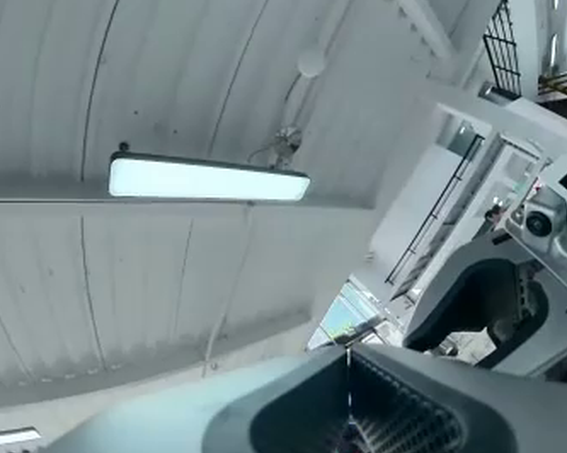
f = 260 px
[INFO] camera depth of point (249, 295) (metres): 3.006
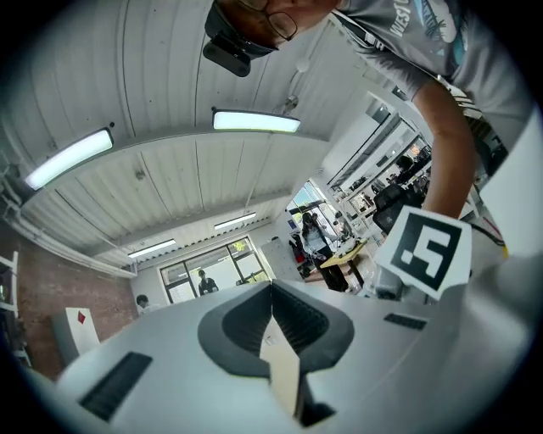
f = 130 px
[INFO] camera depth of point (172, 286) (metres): 3.536
